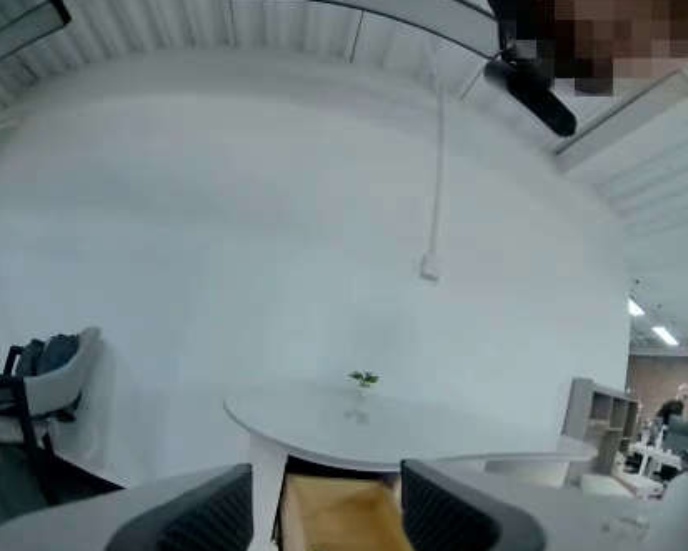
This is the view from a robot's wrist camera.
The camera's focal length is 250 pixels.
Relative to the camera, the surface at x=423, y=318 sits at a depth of 1.015m.
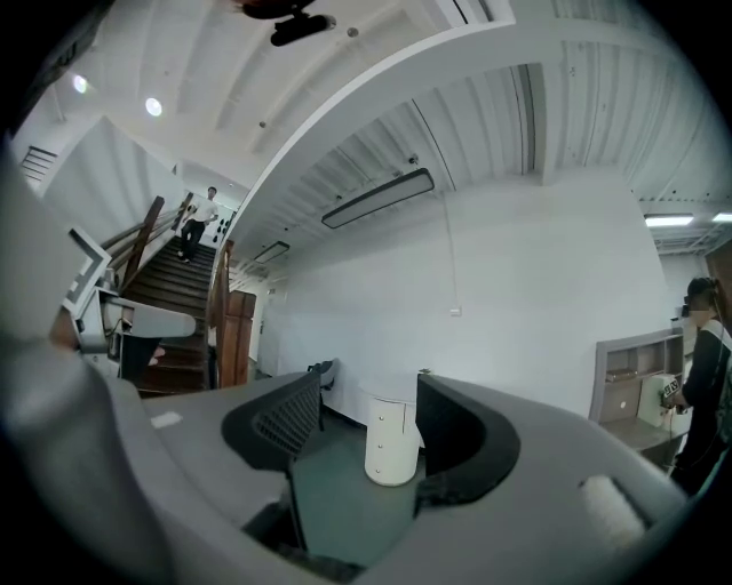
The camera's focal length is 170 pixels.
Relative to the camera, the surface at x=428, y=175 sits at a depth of 1.043m.
